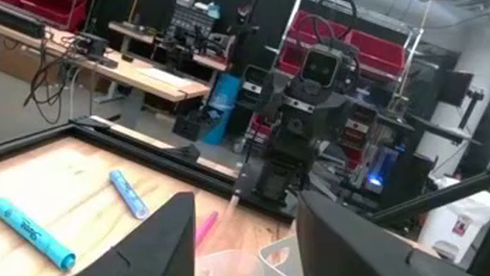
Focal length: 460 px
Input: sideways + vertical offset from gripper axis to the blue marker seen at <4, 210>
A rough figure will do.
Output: Left by 22 centimetres / down by 18 centimetres
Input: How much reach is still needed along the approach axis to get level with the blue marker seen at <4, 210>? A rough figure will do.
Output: 32 centimetres
